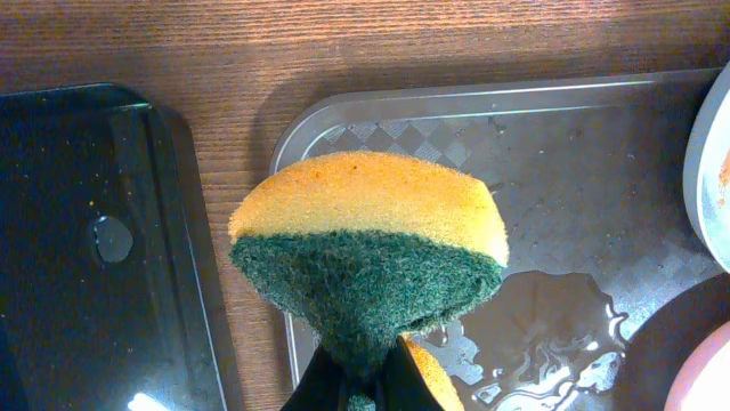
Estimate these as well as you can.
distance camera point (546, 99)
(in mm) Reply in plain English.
Looking through the camera, point (546, 99) is about 209 millimeters away.
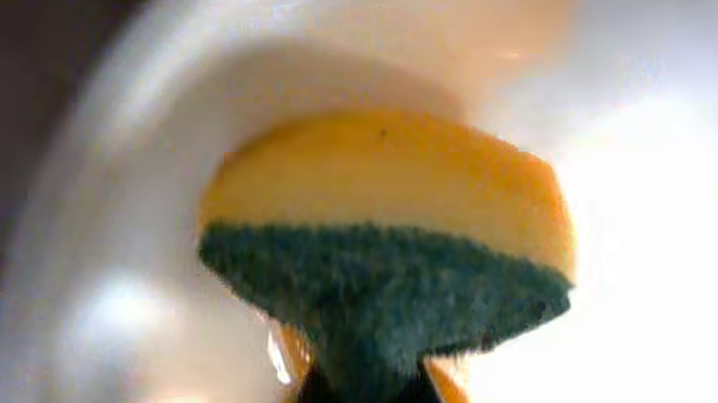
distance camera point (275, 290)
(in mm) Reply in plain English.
Looking through the camera, point (275, 290) is about 77 millimeters away.
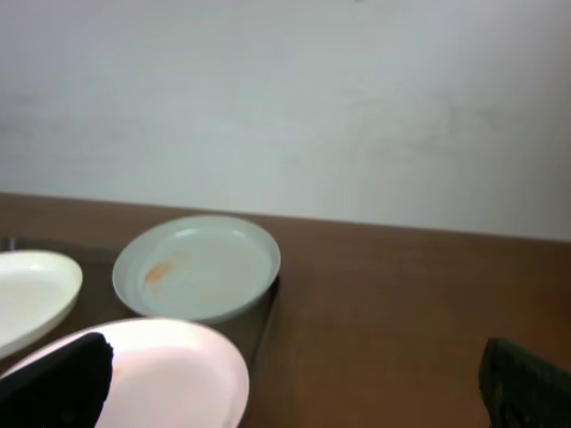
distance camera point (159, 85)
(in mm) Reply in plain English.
Looking through the camera, point (159, 85) is about 601 millimeters away.
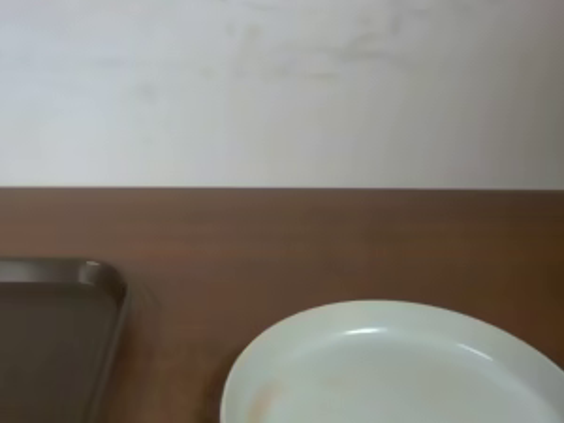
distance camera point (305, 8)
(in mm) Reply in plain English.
Looking through the camera, point (305, 8) is about 560 millimeters away.
